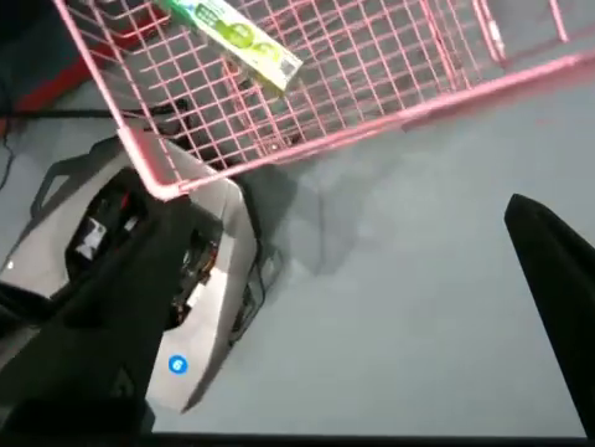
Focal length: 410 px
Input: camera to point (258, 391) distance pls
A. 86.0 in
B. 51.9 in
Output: B.
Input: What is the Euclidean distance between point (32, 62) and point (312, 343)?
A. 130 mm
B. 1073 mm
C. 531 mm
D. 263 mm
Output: B.
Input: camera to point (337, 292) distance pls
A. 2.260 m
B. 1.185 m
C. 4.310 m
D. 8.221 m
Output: B.
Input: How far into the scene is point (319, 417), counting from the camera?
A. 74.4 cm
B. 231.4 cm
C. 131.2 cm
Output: C.
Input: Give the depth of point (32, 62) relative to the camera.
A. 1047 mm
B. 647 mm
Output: A.
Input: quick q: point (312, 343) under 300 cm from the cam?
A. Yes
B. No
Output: A.
